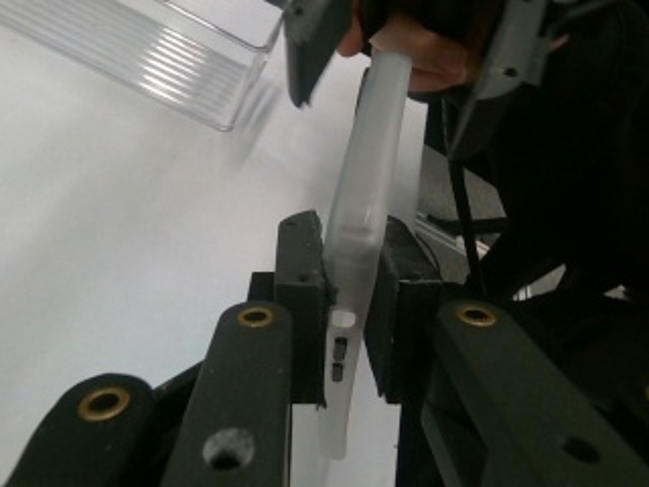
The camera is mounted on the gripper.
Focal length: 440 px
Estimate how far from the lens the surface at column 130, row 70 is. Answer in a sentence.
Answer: It's 31.9cm away.
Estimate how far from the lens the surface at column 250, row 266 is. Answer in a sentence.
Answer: It's 27.2cm away.
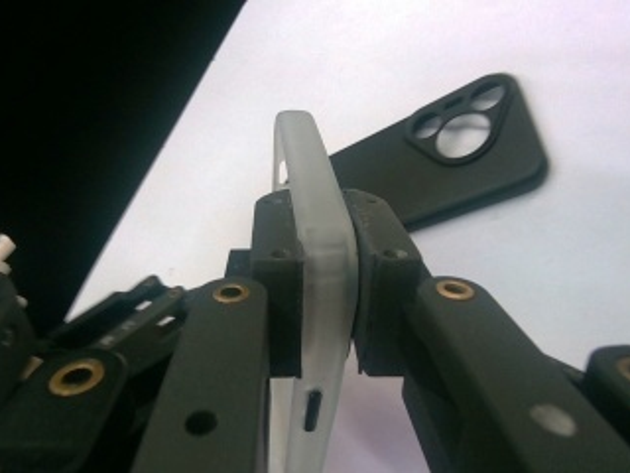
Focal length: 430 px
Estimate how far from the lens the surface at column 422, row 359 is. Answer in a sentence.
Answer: It's 7.3cm away.
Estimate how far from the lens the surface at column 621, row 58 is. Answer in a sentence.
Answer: It's 21.9cm away.
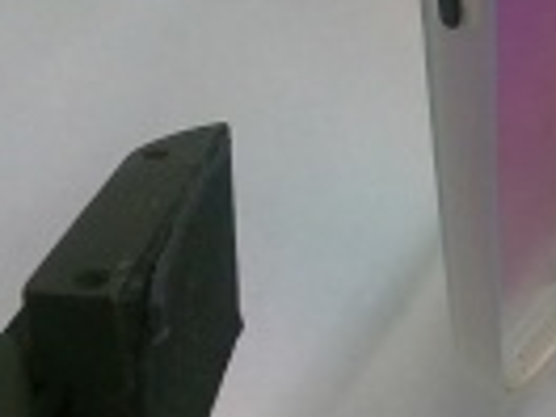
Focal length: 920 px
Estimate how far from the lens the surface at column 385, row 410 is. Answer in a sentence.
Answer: It's 20.9cm away.
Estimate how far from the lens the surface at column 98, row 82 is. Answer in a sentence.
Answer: It's 23.0cm away.
